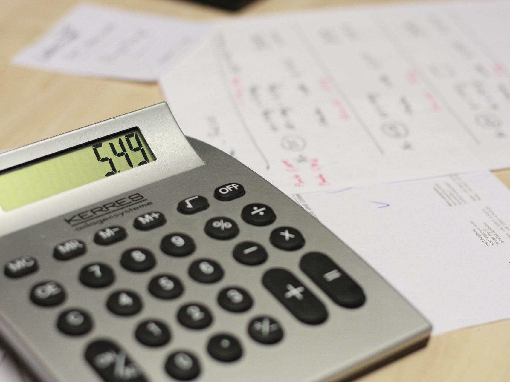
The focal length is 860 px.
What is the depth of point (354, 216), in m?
0.31
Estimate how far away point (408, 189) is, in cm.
32.3
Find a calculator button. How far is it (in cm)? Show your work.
Pixel: (332, 279)
Edges: (304, 255), (361, 304)
Size in the image = sqrt((361 - 304)^2 + (304 - 255)^2) = 75 px
True size ≈ 2.2 cm
Depth = focal length * true size / size in the image = 860 * 2.2 / 75 = 25.2 cm
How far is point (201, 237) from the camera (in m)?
0.26
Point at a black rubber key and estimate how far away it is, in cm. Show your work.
Pixel: (294, 296)
Edges: (266, 271), (323, 321)
Size in the image = sqrt((323 - 266)^2 + (321 - 271)^2) = 76 px
True size ≈ 2.2 cm
Depth = focal length * true size / size in the image = 860 * 2.2 / 76 = 24.9 cm
